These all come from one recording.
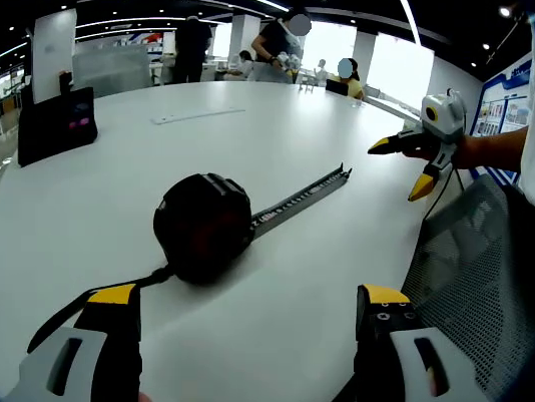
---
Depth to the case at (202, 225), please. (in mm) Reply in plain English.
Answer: Depth: 144 mm.
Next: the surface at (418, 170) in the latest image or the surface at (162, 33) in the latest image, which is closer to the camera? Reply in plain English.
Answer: The surface at (418, 170) in the latest image, by the look of it.
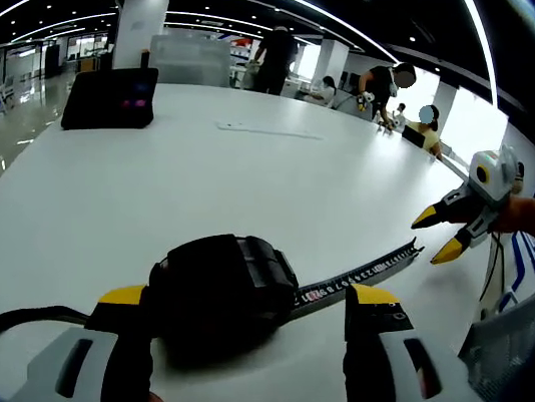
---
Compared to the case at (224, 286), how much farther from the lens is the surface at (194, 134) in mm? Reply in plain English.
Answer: About 328 mm further away.
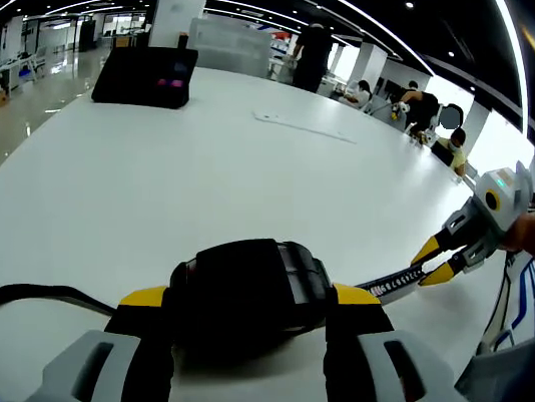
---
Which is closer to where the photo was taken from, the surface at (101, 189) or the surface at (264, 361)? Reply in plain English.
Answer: I'd say the surface at (264, 361).
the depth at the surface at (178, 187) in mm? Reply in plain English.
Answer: Roughly 229 mm from the viewpoint.
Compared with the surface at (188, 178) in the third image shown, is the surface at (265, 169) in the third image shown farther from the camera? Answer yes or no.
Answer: yes
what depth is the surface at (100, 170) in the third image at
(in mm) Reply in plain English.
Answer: The surface at (100, 170) in the third image sits about 204 mm away.
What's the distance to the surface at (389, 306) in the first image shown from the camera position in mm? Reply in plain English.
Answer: Somewhere near 80 mm.
